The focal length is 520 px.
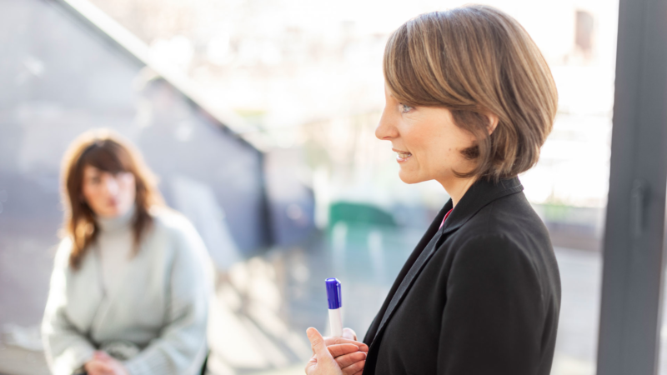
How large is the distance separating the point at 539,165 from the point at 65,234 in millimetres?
1725

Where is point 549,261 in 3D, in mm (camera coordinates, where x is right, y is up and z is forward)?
(316, -108, 758)

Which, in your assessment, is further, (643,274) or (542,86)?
(643,274)

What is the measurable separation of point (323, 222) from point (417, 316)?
4.27 feet

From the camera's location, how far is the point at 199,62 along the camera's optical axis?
210 centimetres

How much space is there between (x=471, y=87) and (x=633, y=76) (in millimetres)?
852

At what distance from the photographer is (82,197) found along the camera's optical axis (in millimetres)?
1880

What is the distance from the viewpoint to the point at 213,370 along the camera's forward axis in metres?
2.31

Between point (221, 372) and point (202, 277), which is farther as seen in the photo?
point (221, 372)

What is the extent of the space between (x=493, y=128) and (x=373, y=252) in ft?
4.15

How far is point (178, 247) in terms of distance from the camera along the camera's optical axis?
186 cm

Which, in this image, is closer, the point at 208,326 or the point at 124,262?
the point at 124,262

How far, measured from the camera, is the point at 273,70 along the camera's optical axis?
2.00 m

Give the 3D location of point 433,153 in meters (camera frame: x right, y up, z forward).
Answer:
(0.15, 0.05, 0.80)

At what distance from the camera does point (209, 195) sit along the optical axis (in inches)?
89.4

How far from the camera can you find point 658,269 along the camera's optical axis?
53.0 inches

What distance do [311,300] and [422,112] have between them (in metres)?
1.52

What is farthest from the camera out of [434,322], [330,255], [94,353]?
[330,255]

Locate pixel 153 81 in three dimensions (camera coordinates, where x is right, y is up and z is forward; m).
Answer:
(-0.77, 0.45, 2.21)

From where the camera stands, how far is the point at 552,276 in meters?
0.74

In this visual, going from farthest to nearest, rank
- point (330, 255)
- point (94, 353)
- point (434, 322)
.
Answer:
point (330, 255) > point (94, 353) > point (434, 322)

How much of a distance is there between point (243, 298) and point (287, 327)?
0.76 feet

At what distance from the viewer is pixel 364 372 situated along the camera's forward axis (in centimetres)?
85
